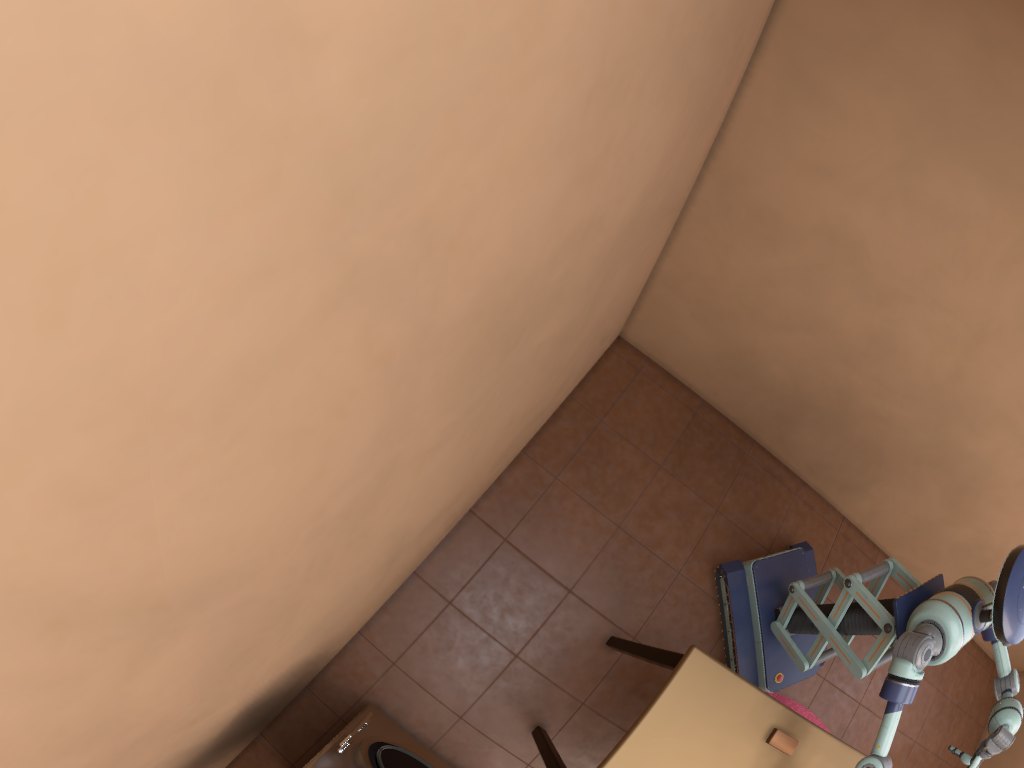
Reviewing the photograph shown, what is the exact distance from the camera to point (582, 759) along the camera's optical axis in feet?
4.902

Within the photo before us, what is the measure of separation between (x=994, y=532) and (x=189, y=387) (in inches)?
108.99

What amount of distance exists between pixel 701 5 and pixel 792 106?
0.716 metres

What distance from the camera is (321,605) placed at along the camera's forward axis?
96.2 centimetres

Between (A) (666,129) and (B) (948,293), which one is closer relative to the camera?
(A) (666,129)

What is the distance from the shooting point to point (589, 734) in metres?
1.548

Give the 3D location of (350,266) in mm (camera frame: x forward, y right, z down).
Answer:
(368, -136, -99)

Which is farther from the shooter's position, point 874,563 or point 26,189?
point 874,563

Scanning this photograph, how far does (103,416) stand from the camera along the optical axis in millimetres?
224

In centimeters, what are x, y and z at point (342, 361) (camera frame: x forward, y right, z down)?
(45.1, -17.2, -2.3)

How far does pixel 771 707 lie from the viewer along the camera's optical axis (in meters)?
0.940

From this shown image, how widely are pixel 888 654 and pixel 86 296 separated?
2.015 metres

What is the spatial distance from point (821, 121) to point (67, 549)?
168.7cm

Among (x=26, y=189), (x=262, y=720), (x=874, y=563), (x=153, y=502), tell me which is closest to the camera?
(x=26, y=189)

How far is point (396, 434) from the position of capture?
27.67 inches

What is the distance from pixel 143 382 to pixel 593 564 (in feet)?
6.262

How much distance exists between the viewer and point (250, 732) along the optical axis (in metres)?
1.240

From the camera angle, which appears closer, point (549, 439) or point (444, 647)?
point (444, 647)

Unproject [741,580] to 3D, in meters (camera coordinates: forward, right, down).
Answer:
(1.743, 1.006, 0.861)

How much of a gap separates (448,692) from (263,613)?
126.7cm

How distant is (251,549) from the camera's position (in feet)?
1.685

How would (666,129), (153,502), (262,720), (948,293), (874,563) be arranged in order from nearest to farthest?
(153,502) → (666,129) → (948,293) → (262,720) → (874,563)

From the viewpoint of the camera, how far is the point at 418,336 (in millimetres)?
558
